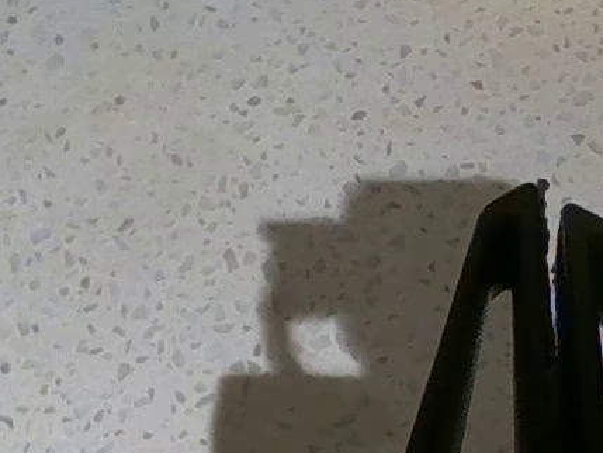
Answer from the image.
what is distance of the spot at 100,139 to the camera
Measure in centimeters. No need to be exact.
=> 28 cm, roughly.
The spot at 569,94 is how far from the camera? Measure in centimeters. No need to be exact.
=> About 27 cm.
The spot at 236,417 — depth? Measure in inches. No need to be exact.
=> The camera is 10 in from the spot at 236,417.
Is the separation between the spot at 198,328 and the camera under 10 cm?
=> No.
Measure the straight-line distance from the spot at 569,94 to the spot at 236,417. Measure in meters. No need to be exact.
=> I get 0.13 m.
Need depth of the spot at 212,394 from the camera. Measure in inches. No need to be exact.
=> Close to 10 in.
